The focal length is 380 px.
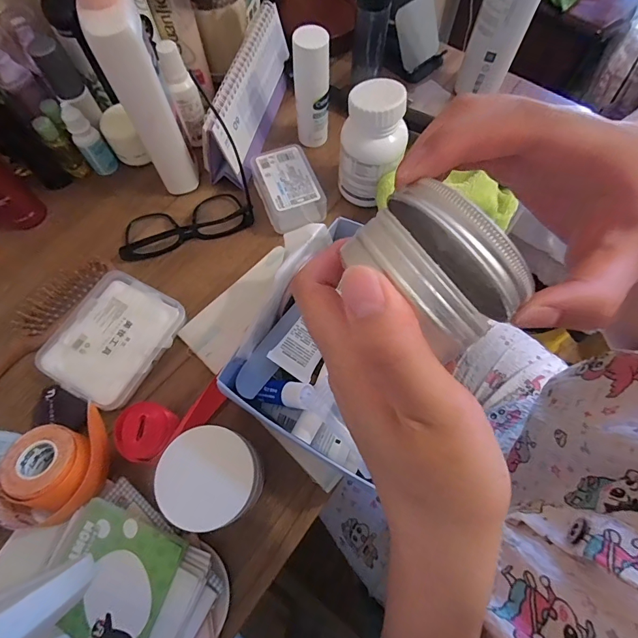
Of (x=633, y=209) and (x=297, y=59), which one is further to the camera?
(x=297, y=59)

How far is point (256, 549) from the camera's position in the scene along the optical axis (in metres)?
0.309

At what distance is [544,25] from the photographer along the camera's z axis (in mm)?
1007

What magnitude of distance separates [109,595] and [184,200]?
1.219 ft

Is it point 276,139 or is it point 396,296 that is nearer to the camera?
point 396,296

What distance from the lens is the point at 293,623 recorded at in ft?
2.639

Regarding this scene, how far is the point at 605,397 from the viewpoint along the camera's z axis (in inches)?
10.36

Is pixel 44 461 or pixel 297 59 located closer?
pixel 44 461

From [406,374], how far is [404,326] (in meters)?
0.016

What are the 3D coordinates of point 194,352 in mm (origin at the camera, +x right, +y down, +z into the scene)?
(-120, 32, 369)

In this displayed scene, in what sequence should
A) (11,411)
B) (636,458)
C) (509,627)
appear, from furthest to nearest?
1. (11,411)
2. (636,458)
3. (509,627)

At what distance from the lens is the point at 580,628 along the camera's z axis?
18.1 centimetres

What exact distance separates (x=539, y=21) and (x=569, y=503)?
1.237 m

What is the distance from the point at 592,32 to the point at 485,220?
132.6 cm

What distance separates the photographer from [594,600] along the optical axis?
0.183 meters

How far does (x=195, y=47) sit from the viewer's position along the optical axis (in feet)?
1.444

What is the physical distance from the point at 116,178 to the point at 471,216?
1.515 ft

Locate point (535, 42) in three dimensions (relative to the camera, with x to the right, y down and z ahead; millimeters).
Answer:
(580, -743, 1033)

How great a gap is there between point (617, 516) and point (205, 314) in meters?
0.339

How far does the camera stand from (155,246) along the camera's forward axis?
40.4 cm

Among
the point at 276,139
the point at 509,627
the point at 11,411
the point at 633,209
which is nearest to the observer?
the point at 633,209

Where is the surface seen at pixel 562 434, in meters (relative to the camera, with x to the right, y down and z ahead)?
(0.174, 0.083, 0.275)

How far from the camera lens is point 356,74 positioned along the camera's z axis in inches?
19.32
